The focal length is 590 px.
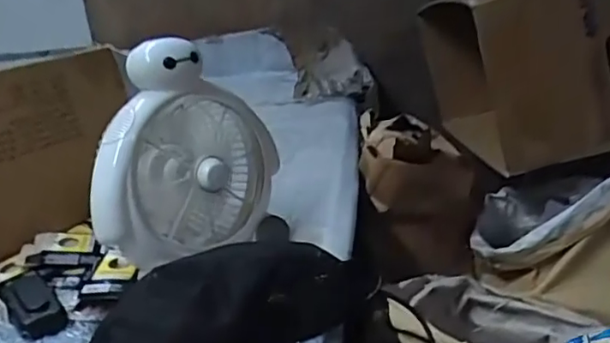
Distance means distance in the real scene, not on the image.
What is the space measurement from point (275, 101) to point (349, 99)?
0.652ft

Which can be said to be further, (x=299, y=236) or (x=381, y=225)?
(x=381, y=225)

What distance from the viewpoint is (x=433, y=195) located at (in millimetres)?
983

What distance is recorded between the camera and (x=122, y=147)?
2.143ft

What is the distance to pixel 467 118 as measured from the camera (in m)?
1.355

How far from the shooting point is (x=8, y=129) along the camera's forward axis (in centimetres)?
75.7

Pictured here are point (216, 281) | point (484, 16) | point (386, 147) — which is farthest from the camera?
point (386, 147)

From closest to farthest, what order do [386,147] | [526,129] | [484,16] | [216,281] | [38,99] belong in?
[216,281] → [38,99] → [484,16] → [526,129] → [386,147]

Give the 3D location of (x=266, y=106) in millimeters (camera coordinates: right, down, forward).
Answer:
(-94, -160, 1449)

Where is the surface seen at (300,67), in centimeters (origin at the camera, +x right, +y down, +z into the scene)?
(-1.4, -31.0, 174.7)

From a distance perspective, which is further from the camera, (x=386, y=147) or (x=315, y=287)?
(x=386, y=147)

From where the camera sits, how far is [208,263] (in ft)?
1.864

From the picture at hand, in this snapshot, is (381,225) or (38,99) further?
(381,225)

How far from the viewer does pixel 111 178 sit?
2.095ft

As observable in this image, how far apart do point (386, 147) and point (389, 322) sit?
46.7cm

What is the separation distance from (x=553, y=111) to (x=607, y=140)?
4.48 inches

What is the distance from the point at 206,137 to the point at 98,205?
6.99 inches

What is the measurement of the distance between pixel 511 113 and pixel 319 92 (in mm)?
534

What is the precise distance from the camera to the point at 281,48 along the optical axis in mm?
1683

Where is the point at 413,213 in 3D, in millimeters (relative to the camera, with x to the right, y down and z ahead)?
(185, 72, 1001)

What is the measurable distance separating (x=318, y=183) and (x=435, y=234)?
0.224 meters

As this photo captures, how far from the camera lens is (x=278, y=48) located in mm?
1689

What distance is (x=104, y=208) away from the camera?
634mm
